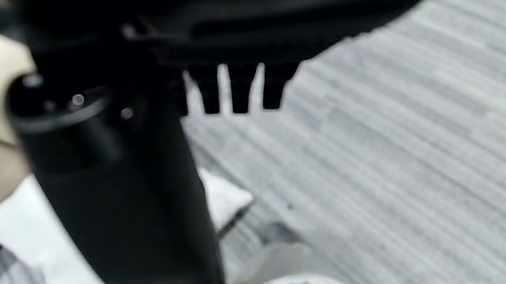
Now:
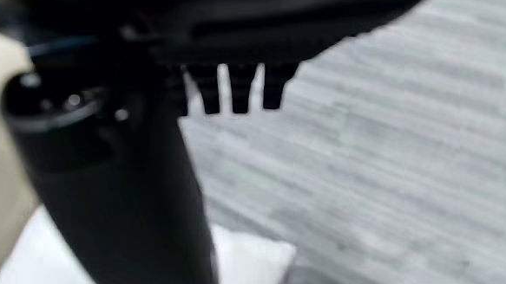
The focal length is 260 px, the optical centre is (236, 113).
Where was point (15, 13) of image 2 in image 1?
on the gripper
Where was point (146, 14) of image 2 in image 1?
on the gripper
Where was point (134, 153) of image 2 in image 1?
on the gripper
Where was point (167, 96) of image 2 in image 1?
on the gripper
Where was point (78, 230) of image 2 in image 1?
on the gripper
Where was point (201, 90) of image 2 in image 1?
on the gripper
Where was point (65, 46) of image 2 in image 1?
on the gripper
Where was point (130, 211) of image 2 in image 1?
on the gripper
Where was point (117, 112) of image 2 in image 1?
on the gripper
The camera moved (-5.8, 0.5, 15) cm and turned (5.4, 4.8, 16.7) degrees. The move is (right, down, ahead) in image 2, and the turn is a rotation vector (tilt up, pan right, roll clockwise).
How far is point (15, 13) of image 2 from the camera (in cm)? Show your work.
In image 1: it moves with the camera, so can't triangulate
Estimated depth ≈ 5.3 cm
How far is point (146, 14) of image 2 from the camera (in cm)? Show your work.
In image 1: it moves with the camera, so can't triangulate
Estimated depth ≈ 5.1 cm
